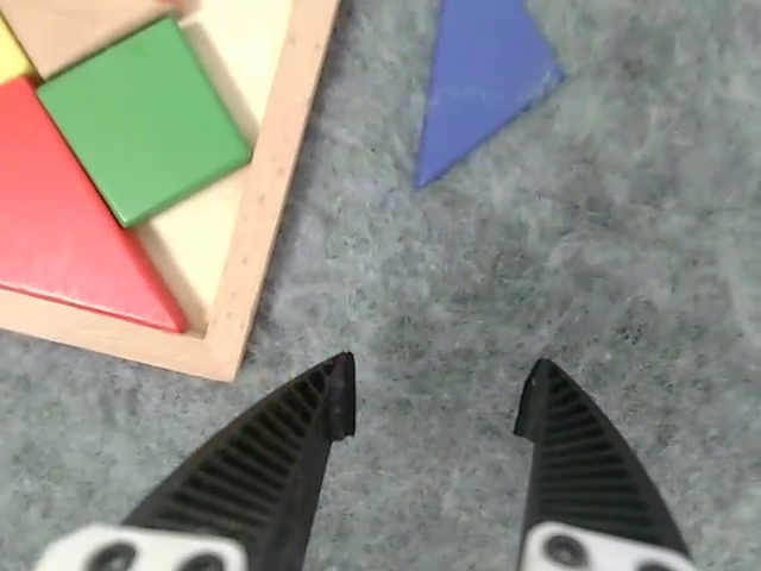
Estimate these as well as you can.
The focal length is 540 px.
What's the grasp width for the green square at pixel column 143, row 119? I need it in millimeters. 36 millimeters
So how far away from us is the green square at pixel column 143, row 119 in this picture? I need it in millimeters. 130 millimeters
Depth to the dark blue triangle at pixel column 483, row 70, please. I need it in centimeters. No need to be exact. 14 centimeters
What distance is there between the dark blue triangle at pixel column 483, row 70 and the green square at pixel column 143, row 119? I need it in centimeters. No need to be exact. 9 centimeters
